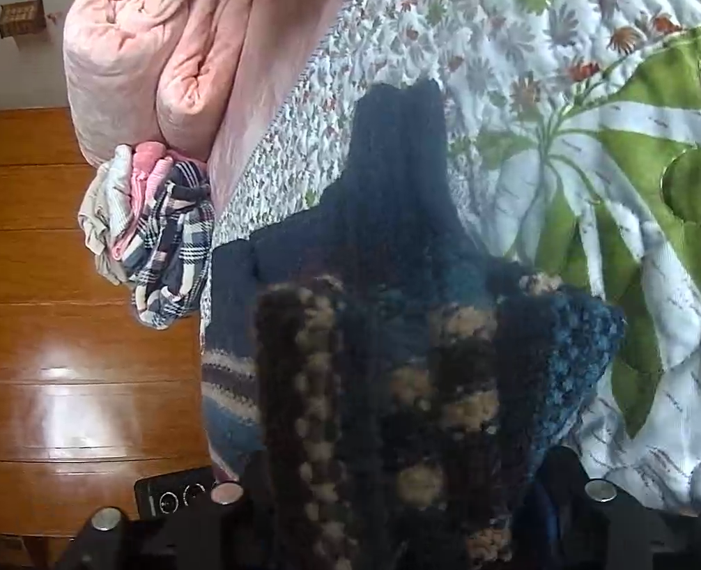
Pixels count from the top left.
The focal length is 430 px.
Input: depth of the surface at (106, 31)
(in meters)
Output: 0.545 meters
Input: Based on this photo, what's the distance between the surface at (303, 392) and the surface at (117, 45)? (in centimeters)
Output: 75.4 centimeters
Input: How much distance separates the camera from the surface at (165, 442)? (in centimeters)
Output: 186.9 centimeters
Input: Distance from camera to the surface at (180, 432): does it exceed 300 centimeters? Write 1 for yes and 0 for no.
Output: 0
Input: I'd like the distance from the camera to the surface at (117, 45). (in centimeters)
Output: 55.9 centimeters
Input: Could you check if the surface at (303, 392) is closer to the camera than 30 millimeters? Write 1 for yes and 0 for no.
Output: 0
